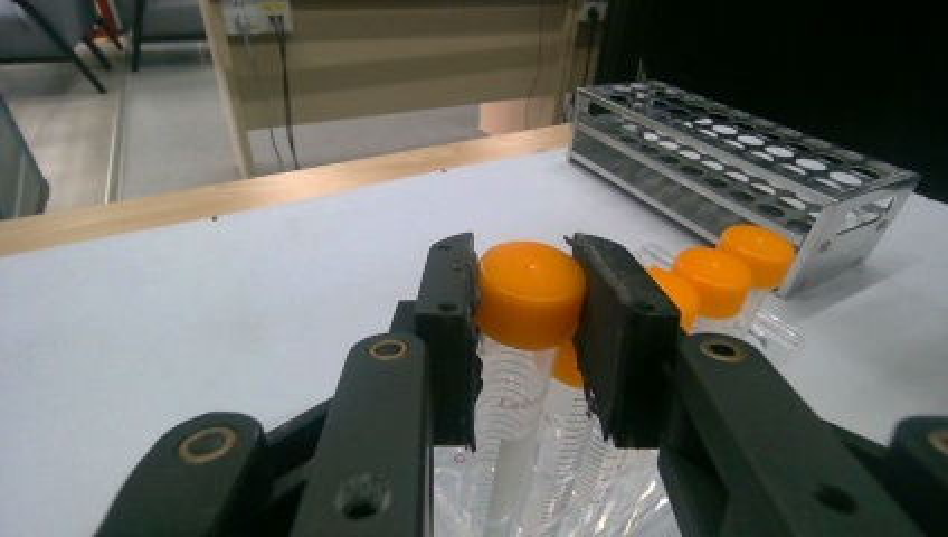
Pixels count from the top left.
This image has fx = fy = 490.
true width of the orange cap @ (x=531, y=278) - 2.0 centimetres
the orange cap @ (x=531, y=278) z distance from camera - 10.0 centimetres
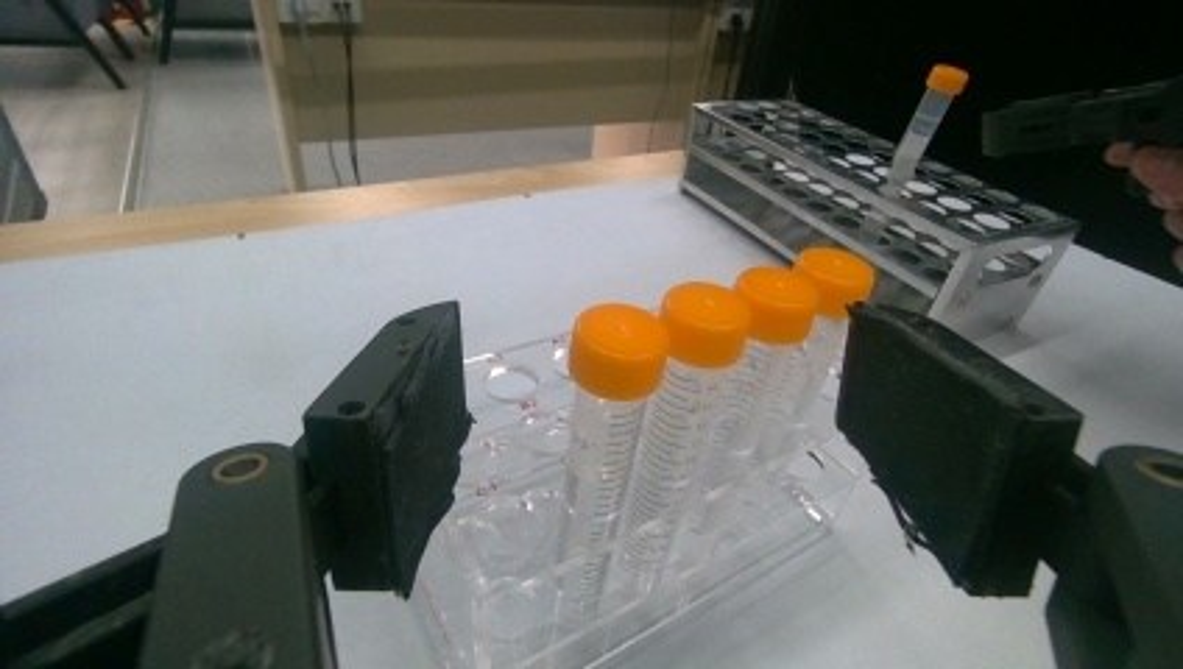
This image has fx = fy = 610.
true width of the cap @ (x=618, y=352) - 2.0 centimetres
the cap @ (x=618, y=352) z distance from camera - 12.2 centimetres
